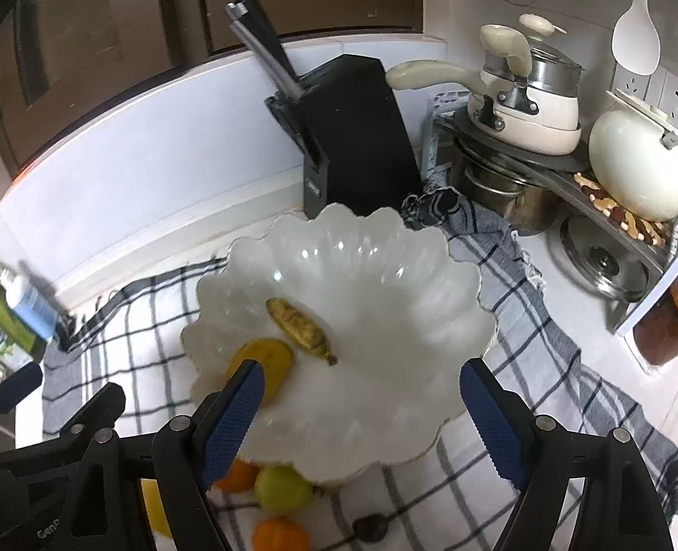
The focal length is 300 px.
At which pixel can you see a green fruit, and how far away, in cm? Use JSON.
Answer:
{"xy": [283, 487], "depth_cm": 18.3}

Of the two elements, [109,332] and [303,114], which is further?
[109,332]

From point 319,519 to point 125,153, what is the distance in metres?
0.476

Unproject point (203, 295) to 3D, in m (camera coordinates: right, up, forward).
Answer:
(-0.141, -0.020, 0.285)

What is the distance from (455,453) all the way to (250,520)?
19.7cm

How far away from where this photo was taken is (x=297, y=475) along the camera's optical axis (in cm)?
19.5

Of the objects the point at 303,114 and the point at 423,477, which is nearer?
the point at 423,477

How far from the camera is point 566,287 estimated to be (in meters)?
0.319

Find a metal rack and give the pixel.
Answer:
(647, 258)

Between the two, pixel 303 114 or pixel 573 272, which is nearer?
pixel 303 114

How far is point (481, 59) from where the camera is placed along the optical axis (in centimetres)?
37.4

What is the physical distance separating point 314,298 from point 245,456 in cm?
19.7

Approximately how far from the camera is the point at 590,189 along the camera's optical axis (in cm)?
24.7

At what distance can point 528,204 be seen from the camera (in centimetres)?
33.5

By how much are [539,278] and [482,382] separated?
1.058 ft

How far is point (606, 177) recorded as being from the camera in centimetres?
23.1

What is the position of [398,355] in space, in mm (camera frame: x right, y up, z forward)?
(58, -80, 283)

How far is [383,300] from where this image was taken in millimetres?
325

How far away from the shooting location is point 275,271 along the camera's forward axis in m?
0.340
